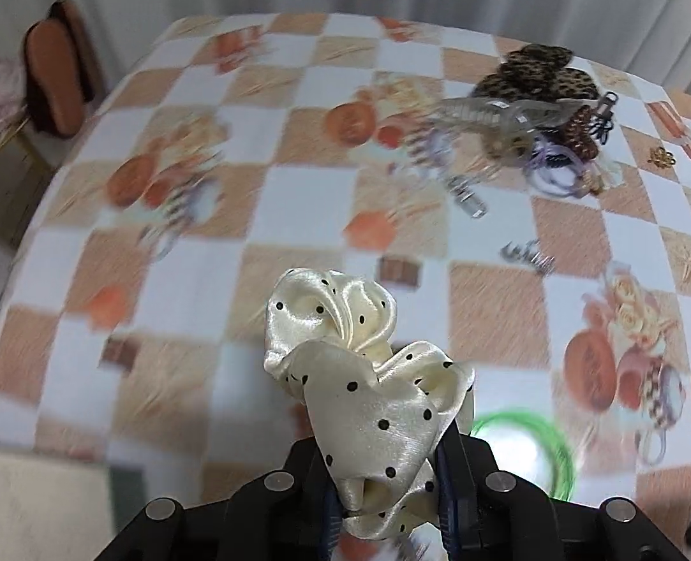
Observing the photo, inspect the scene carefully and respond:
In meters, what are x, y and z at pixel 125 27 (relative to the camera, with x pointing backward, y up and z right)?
(-0.529, 0.465, -0.418)

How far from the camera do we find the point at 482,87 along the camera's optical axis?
0.985ft

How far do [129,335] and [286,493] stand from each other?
18.7cm

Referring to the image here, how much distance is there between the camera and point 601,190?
0.884ft

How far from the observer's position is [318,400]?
0.094 m

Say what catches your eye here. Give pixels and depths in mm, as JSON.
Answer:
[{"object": "checkered table", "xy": [234, 266], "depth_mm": 236}]

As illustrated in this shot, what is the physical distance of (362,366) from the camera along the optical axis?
9.9cm

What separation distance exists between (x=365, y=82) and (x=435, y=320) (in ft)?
0.742

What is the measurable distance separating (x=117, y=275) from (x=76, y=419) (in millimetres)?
96

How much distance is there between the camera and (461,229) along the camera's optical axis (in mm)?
248

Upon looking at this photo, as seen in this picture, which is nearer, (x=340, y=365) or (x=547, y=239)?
(x=340, y=365)

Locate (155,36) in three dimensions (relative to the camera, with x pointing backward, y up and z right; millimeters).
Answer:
(-574, 461, -370)

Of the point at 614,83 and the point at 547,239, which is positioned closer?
the point at 547,239

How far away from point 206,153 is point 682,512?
0.433 metres

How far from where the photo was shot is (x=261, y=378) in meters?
0.206

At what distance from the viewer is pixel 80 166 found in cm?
27.7

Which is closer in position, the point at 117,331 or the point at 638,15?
the point at 117,331

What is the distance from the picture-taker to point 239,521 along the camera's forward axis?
0.064 m
